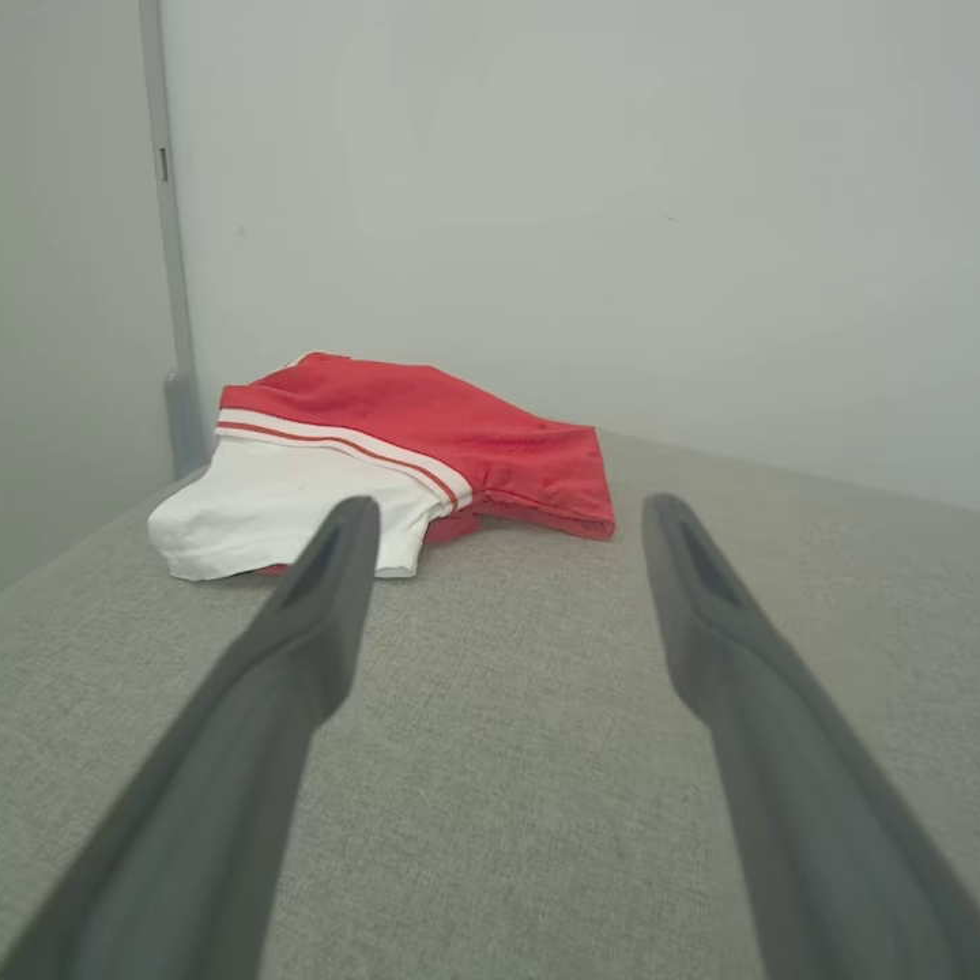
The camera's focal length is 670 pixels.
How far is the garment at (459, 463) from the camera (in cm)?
37.6
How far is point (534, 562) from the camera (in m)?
0.361
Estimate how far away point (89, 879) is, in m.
0.053
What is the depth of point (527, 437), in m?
0.385
